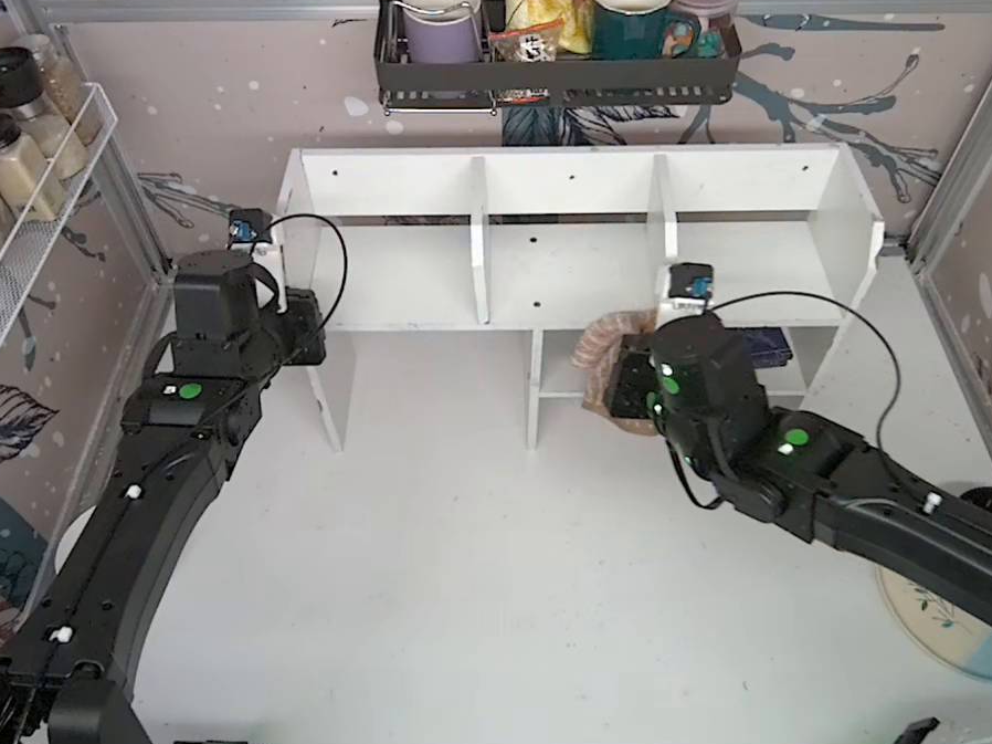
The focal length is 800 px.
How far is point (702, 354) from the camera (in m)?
0.58
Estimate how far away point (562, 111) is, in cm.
113.1
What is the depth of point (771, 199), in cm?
88.1
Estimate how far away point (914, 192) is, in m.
1.24
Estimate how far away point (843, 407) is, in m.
1.06
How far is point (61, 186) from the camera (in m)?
0.84
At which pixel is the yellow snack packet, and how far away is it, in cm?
(550, 10), 86.2 cm
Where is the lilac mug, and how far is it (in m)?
(443, 14), 0.805 m
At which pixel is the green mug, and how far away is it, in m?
(632, 13), 0.815 m
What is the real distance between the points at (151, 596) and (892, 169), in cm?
115.5
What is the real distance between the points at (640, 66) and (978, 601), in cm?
58.9
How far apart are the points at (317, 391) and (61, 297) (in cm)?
38.8
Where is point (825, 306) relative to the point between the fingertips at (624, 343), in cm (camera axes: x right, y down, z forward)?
15.9, -3.5, -10.6
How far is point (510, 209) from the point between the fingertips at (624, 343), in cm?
19.8
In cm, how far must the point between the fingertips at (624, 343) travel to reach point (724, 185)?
21.4
